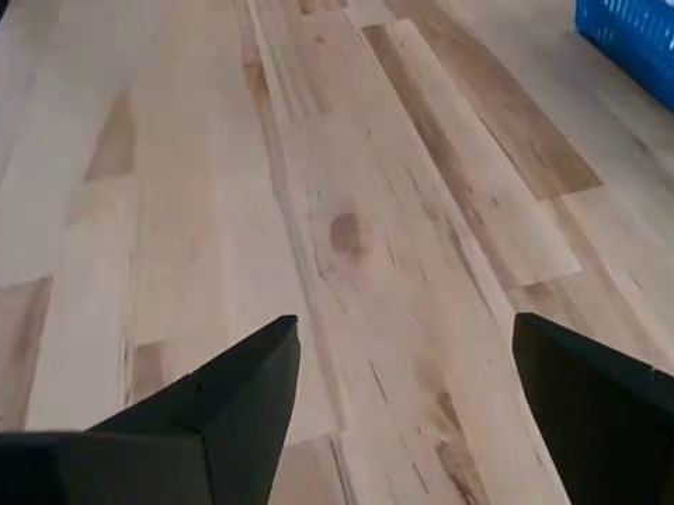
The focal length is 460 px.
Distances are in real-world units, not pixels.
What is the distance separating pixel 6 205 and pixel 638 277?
358 mm

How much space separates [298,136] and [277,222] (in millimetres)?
75

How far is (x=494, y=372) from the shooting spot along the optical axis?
0.193 metres

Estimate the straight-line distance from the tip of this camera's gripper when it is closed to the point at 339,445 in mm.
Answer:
96

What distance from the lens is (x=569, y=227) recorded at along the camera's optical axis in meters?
0.237

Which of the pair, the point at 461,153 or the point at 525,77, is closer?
the point at 461,153

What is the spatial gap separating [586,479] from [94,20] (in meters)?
0.514

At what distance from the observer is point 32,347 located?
0.738 feet

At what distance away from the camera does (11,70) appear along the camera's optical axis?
0.389 m

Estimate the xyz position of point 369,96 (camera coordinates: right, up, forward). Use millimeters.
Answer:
(24, 112, 326)

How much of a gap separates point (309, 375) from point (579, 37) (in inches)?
13.45

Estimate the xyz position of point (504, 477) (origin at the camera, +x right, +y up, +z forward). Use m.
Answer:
(0.064, -0.086, 0.168)

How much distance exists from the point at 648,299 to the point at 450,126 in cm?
15.8

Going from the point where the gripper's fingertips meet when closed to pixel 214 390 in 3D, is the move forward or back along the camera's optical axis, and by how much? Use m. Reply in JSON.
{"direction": "back", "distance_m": 0.039}

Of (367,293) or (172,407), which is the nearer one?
(172,407)

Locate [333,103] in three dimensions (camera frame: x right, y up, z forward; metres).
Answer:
(-0.002, 0.106, 0.325)

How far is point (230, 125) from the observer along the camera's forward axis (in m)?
0.318

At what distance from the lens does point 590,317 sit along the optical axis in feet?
0.668

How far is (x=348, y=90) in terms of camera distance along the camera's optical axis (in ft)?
1.087

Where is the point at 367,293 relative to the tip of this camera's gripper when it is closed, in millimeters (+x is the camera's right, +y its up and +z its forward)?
(-4, -2, 116)

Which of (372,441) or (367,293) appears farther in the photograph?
(367,293)

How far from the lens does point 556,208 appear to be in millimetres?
246

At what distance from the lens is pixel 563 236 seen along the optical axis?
233 millimetres

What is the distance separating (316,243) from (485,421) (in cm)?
12.2

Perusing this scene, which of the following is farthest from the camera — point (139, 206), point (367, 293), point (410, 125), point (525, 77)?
point (525, 77)

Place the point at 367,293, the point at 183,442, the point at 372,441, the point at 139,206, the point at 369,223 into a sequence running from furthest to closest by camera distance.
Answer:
the point at 139,206, the point at 369,223, the point at 367,293, the point at 372,441, the point at 183,442

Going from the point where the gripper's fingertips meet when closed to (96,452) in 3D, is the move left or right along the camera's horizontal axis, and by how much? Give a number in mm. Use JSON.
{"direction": "left", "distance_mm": 39}
